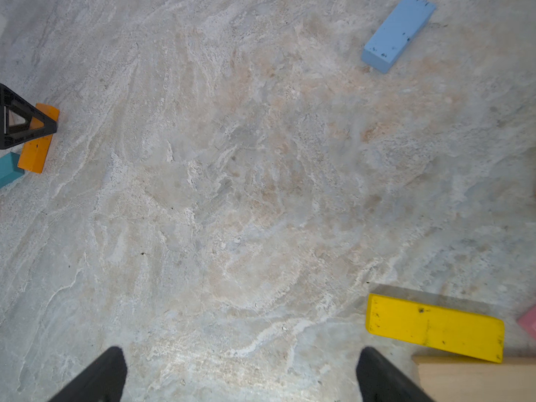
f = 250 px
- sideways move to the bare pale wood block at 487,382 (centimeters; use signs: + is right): 18.5
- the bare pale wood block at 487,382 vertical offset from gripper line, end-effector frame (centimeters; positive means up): -10.1
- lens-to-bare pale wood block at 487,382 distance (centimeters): 18.9
